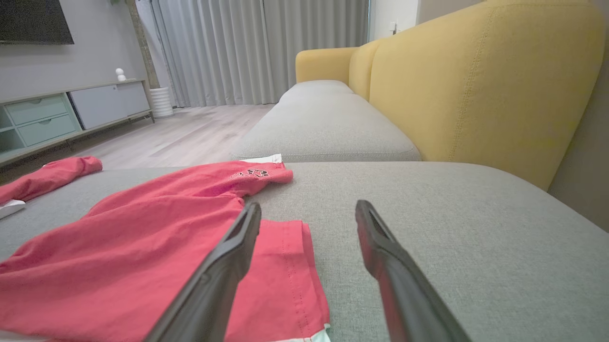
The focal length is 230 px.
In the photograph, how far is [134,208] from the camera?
24.5cm

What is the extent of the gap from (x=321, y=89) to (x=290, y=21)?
2.183m

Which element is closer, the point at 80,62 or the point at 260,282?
the point at 260,282

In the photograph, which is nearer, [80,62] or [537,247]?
[537,247]

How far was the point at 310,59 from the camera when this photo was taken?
262.7 centimetres

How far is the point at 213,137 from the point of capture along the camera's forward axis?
211.2cm

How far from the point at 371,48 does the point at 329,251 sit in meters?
1.705

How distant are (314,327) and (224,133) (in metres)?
2.251

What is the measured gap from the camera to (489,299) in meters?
0.189

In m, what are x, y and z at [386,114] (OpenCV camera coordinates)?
(0.381, -0.354, 1.093)

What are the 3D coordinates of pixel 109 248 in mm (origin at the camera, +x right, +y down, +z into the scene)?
(-195, 58, 228)

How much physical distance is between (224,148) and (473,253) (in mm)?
1798

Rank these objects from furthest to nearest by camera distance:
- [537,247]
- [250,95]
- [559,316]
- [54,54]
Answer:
1. [250,95]
2. [54,54]
3. [537,247]
4. [559,316]

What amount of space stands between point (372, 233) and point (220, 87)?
163.98 inches

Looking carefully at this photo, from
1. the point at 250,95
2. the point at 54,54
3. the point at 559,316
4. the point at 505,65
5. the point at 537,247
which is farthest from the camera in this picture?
the point at 250,95

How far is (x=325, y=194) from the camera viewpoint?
1.102 feet

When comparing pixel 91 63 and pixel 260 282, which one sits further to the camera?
pixel 91 63

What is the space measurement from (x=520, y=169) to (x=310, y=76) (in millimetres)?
2534

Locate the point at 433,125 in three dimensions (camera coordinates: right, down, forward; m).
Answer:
(0.349, -0.177, 0.631)

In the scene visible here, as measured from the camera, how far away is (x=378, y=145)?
64.1 cm

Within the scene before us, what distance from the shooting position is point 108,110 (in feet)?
7.153

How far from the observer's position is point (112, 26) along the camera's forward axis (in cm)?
254.0

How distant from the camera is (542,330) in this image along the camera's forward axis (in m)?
0.165
